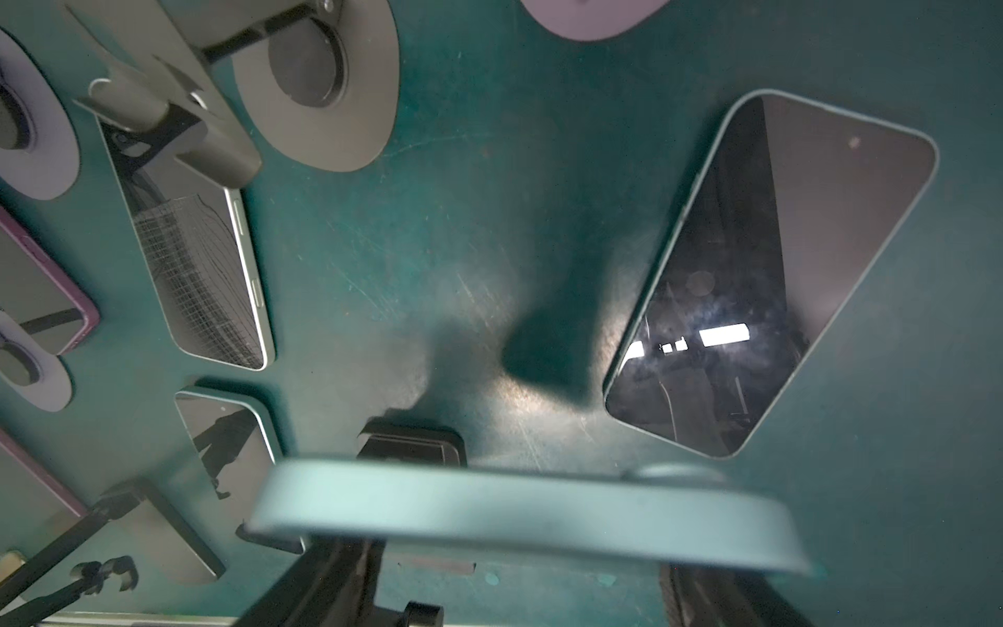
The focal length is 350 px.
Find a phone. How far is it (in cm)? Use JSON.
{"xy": [813, 179], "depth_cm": 13.4}
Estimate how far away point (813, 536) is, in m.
0.19
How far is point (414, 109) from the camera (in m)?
0.16
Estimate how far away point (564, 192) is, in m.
0.16
